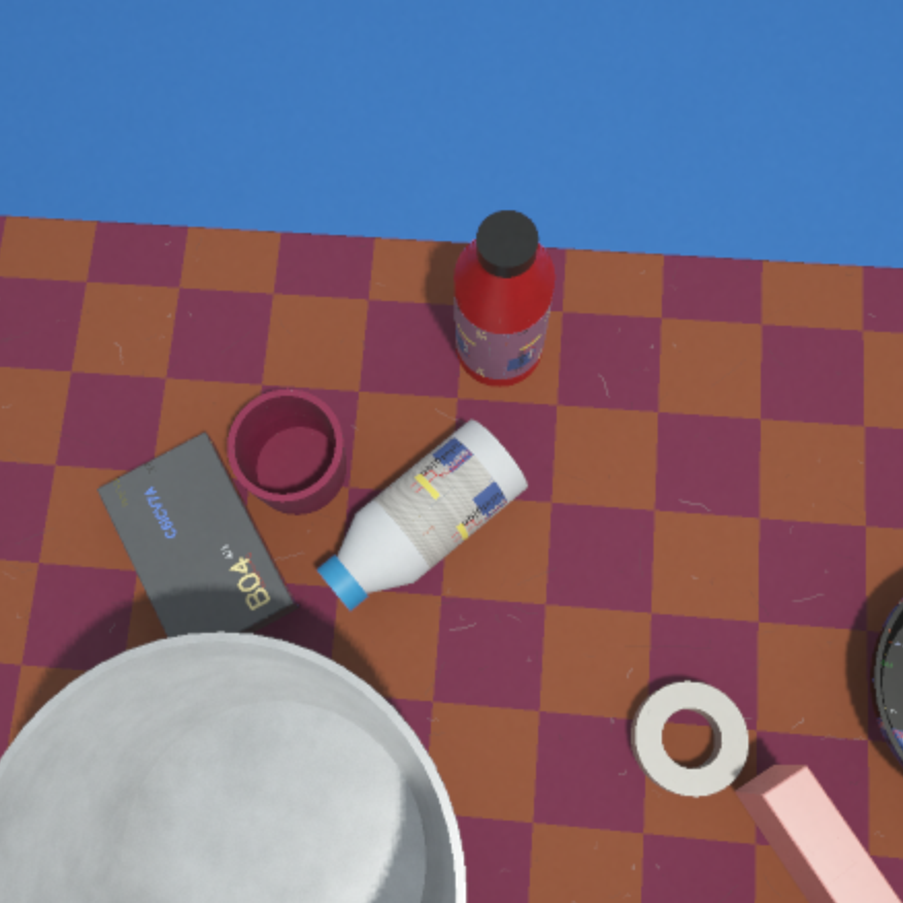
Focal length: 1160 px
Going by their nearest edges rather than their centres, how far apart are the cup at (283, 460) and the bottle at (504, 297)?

approx. 8 cm

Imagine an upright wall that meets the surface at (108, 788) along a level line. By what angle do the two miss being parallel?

approx. 10 degrees

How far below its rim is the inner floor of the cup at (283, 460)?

approx. 5 cm

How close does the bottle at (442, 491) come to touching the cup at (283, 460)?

approx. 2 cm

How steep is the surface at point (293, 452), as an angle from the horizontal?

approx. 0 degrees

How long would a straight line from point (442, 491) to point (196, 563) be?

approx. 15 cm

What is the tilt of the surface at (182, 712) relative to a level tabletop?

approx. 79 degrees

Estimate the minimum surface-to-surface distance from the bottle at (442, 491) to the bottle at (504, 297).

approx. 3 cm

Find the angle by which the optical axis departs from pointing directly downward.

approx. 15 degrees

